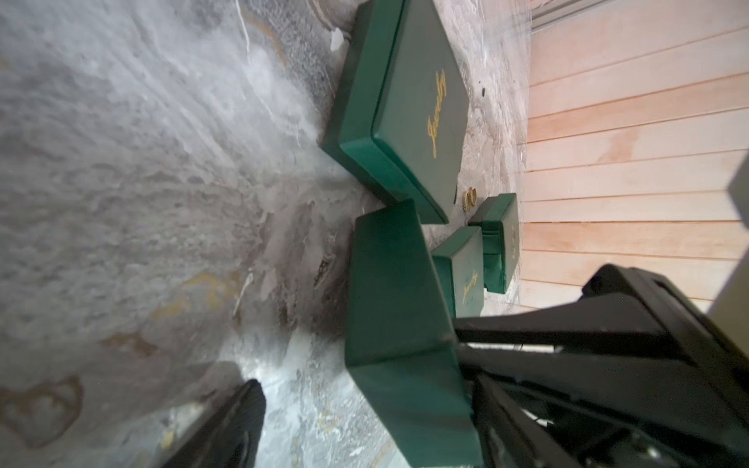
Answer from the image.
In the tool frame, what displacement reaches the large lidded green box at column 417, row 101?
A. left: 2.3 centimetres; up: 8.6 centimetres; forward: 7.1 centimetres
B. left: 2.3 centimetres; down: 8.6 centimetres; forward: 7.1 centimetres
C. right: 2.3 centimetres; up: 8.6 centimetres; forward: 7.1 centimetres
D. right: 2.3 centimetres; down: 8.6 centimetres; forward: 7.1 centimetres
C
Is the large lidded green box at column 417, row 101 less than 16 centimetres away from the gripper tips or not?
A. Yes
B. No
A
